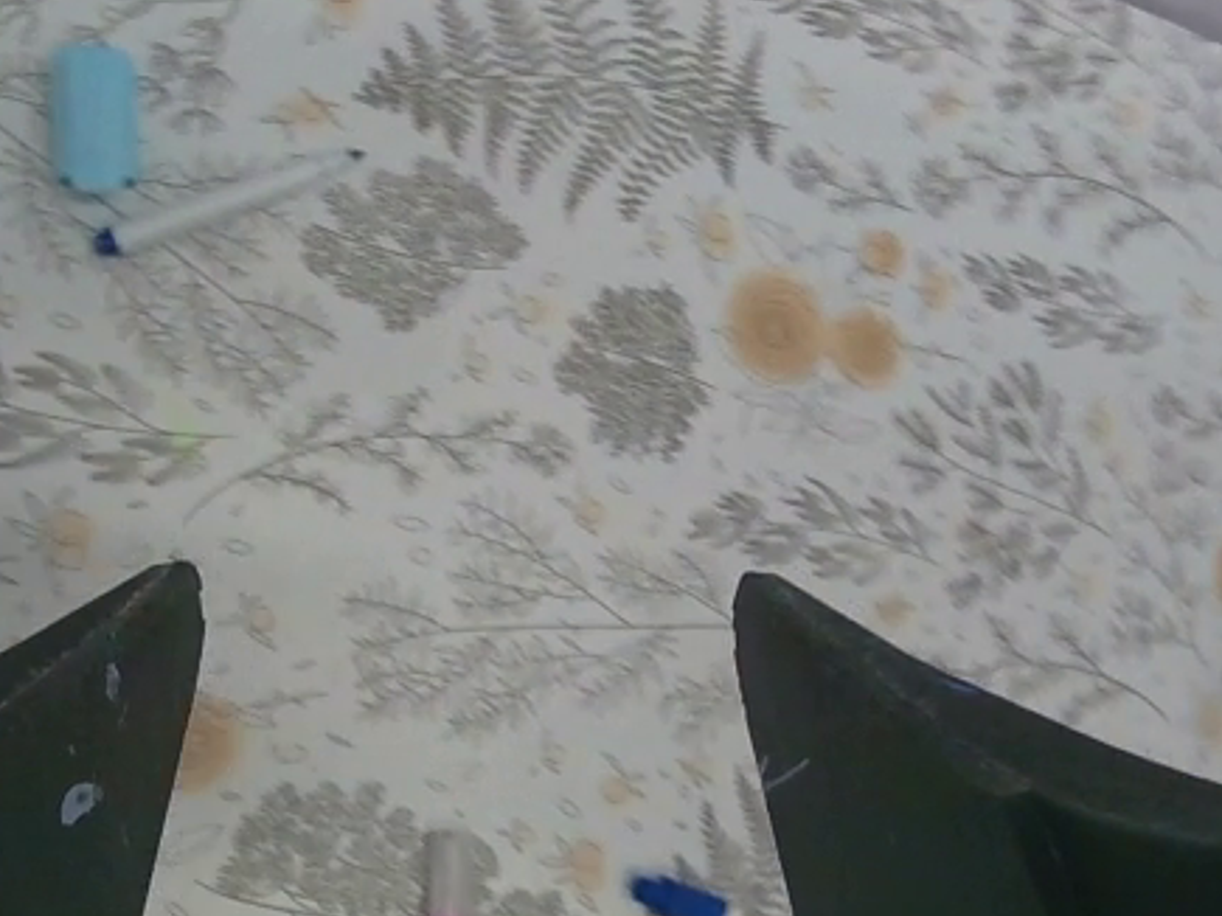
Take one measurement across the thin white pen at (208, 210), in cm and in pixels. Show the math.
Physical size ≈ 8.9 cm
Opposite edges: (95, 251), (363, 155)
Apparent size = sqrt((363 - 95)^2 + (251 - 155)^2) = 285 px
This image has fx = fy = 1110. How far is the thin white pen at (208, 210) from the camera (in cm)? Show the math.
Depth = focal length * physical size / apparent size = 1110 * 8.9 / 285 = 34.7 cm
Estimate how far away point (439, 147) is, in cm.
36.7
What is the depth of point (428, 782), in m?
0.36
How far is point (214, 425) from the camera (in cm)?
34.0
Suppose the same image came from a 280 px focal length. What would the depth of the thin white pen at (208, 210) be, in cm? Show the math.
Depth = focal length * physical size / apparent size = 280 * 8.9 / 285 = 8.7 cm
